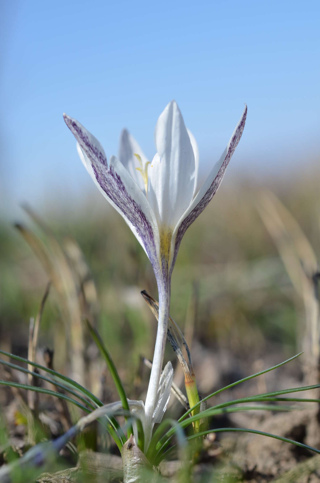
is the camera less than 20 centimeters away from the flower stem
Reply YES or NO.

YES.

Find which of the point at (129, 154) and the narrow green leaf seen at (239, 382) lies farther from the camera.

That would be the point at (129, 154).

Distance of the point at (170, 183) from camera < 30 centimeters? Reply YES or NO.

YES.

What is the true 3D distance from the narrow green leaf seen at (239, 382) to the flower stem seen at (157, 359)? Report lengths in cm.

I'd say 1.6 centimeters.

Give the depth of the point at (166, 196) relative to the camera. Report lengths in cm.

I'd say 11.3 centimeters.

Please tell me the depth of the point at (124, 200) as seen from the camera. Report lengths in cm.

Estimated at 11.1 centimeters.

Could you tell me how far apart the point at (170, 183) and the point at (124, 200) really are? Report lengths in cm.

~1.0 centimeters

